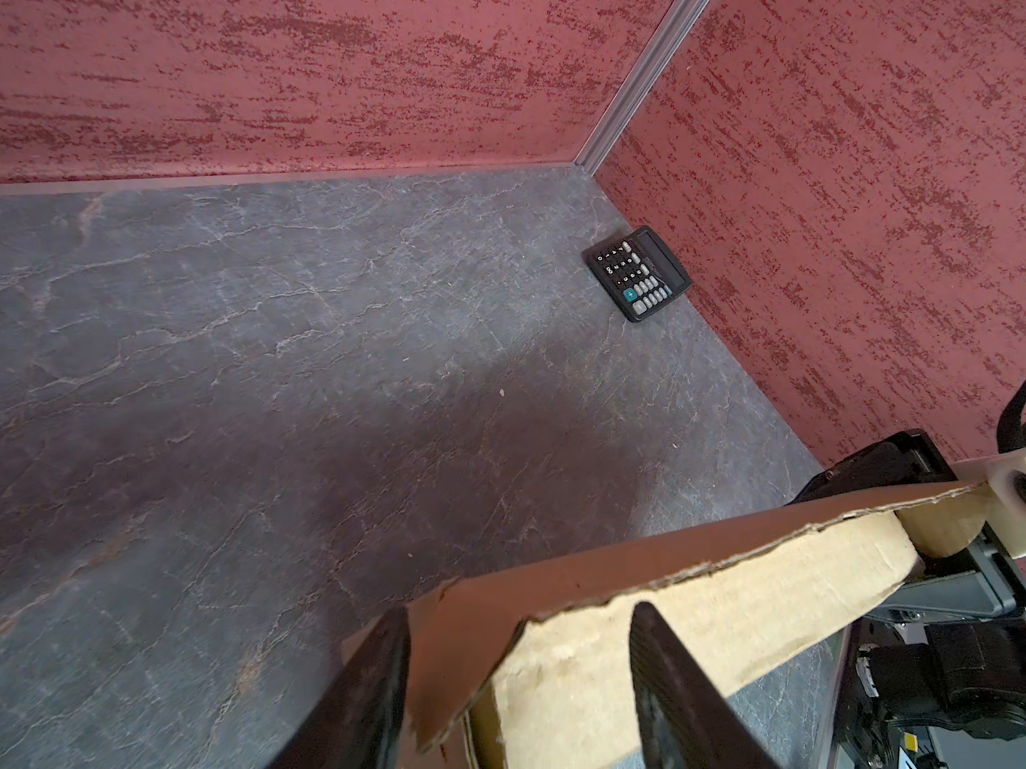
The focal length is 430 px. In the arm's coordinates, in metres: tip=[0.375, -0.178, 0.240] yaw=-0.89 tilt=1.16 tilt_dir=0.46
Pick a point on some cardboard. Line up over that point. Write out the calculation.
Cardboard: pixel (757, 583)
Going straight down, the gripper lands at: (516, 631)
Offset right in the image ≈ 0.131 m
Offset up in the image ≈ 0.029 m
Image right, in the arm's axes = (cos(yaw), sin(yaw)) = (cos(-0.89), sin(-0.89)) = (0.629, -0.777)
Image up, in the arm's axes = (-sin(yaw), cos(yaw)) = (0.777, 0.629)
Move = offset right * image right + offset up * image up = 0.131 * (0.629, -0.777) + 0.029 * (0.777, 0.629) = (0.105, -0.084) m
New position = tip + move = (0.375, -0.178) + (0.105, -0.084) = (0.480, -0.262) m
Distance to move = sqrt(0.105^2 + (-0.084)^2) = 0.134 m
Lined up before moving (within 0.02 m)? 0.134 >= 0.02, so no
